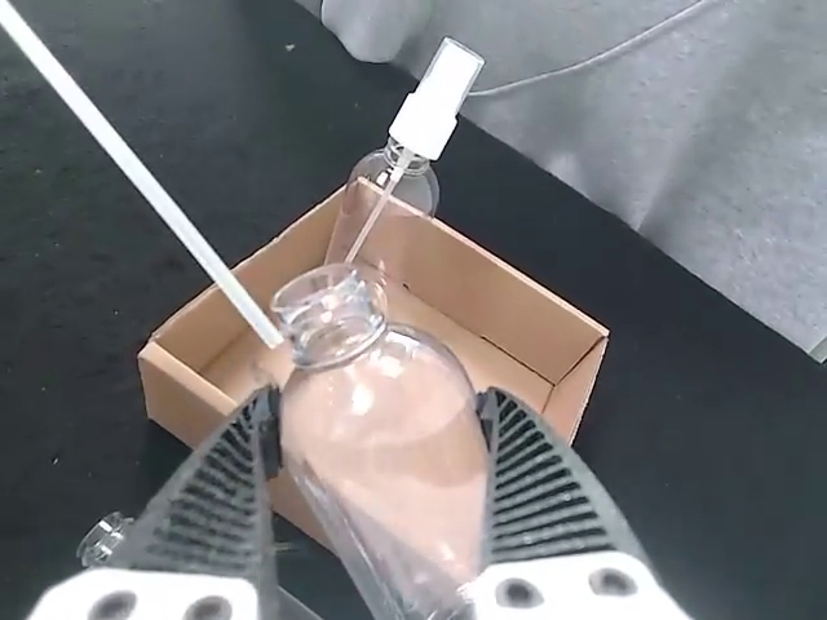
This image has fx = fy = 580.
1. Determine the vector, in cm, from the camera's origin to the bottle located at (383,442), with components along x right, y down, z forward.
(-0.5, 2.9, 12.1)
